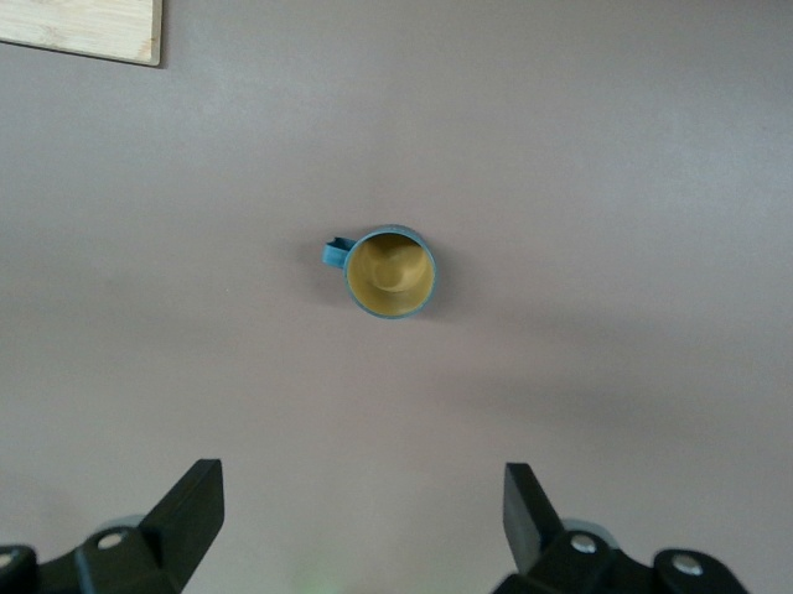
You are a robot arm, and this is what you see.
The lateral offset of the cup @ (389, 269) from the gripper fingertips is 0.3 centimeters to the right.
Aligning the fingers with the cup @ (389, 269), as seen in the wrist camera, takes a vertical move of 5.0 centimeters up.
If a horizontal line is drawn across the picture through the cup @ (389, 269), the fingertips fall below it.
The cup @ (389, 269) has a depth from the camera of 52.7 centimeters.
